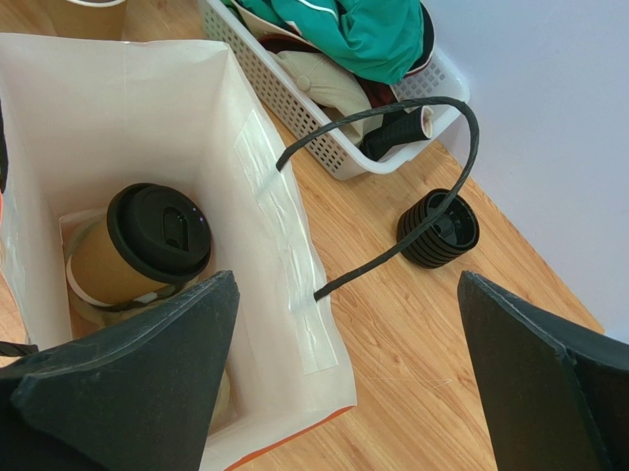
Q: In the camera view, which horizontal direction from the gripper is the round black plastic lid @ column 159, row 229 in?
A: left
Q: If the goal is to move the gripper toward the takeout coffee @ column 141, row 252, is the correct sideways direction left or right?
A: left
